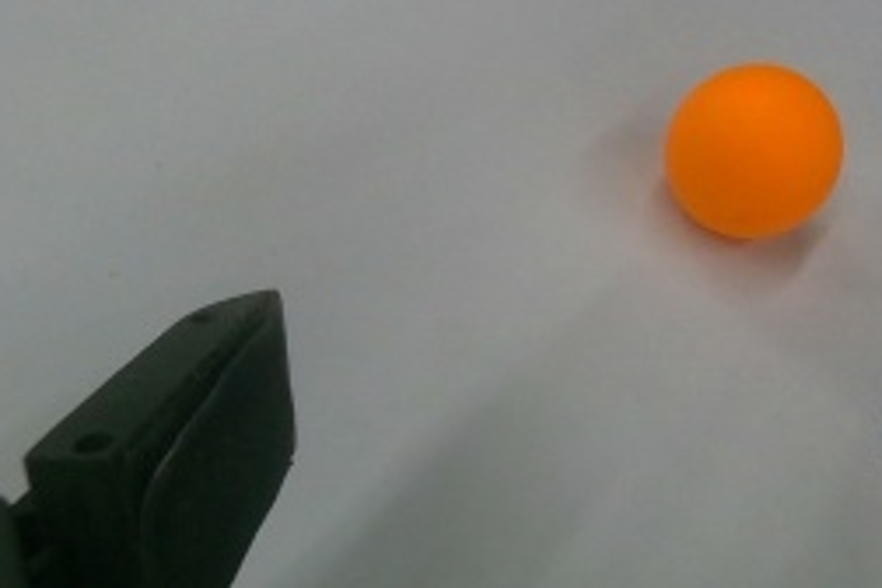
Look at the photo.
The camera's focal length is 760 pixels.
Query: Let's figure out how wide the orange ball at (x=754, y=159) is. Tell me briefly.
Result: Somewhere near 0.038 m.
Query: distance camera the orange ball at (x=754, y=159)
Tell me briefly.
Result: 0.163 m.
